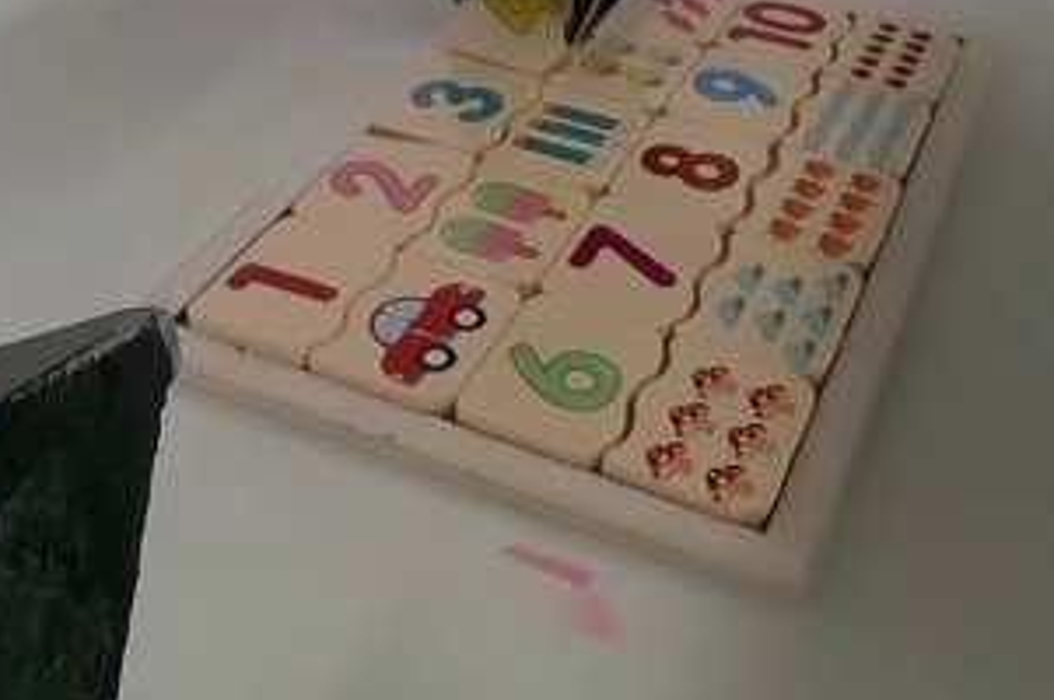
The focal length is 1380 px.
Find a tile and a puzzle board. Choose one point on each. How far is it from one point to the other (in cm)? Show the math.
Tile: pixel (558, 383), depth ≈ 24.1 cm
Puzzle board: pixel (597, 278), depth ≈ 26.5 cm
Offset across the image ≈ 1.9 cm
Depth offset = 26.5 − 24.1 = 2.4 cm
Straight-line distance = √(offset across the image² + depth offset²) = √(1.9² + 2.4²) = 3.1 cm
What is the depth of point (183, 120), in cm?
30.8
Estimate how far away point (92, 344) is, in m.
0.088
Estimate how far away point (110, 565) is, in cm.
8.8
